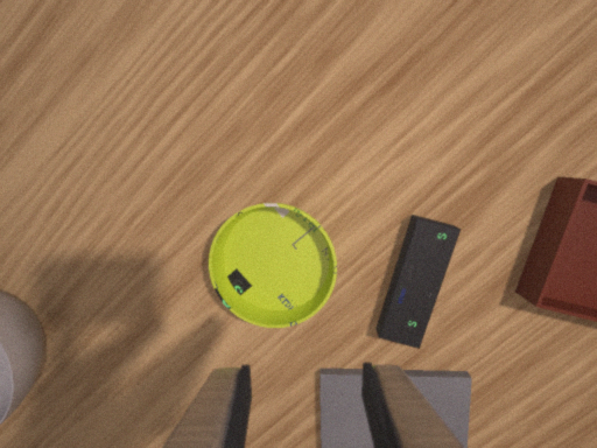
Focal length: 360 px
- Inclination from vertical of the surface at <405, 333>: 90°
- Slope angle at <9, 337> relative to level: 85°
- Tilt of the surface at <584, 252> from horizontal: 0°
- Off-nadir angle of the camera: 11°
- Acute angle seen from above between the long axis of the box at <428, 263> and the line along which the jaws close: 75°
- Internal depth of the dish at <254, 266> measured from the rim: 0.018 m
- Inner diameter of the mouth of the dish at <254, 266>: 0.087 m
